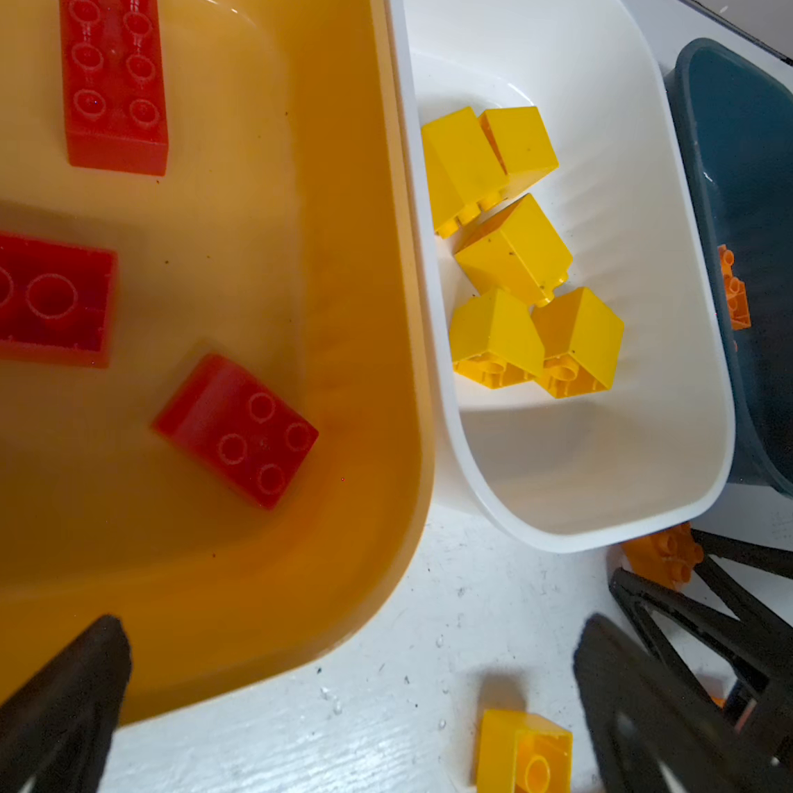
If a spotlight crossed the photo starting at the right edge, would it light the white tray at (594, 470) after or before lighting the centre?

Before.

Reading the camera's view from left to right, is the gripper reached before the yellow brick at (464, 172)?

Yes.

